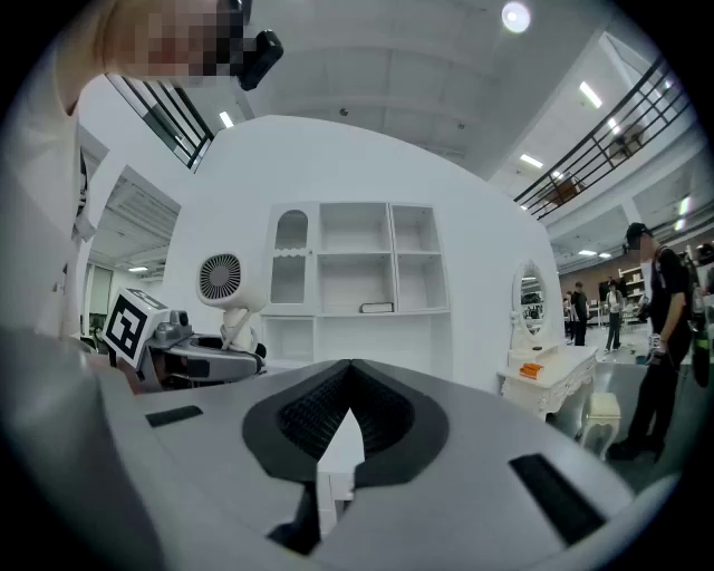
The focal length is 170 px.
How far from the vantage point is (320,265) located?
3.141 ft

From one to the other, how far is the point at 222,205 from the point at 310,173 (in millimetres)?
824

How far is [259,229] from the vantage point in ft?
3.685

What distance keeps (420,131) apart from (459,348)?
16.693 feet

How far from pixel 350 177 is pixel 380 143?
24.35 inches

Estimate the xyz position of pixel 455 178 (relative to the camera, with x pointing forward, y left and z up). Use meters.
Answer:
(1.348, -0.957, 0.991)

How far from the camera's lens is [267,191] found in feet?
3.935

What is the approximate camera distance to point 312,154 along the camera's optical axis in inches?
51.58

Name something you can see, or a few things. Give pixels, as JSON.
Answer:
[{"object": "hair dryer", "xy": [227, 281]}]

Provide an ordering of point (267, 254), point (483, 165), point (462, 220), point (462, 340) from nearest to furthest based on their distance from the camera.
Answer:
point (267, 254) → point (462, 340) → point (462, 220) → point (483, 165)

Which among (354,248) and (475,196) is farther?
(475,196)

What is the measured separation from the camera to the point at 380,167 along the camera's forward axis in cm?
130.5

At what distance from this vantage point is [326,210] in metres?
1.002

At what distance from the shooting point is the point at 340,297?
42.49 inches

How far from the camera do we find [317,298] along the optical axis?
2.827ft

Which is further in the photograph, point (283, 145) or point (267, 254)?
point (283, 145)

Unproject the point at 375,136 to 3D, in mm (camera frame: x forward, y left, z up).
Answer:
(1428, -193, 1502)

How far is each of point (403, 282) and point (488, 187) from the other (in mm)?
1469
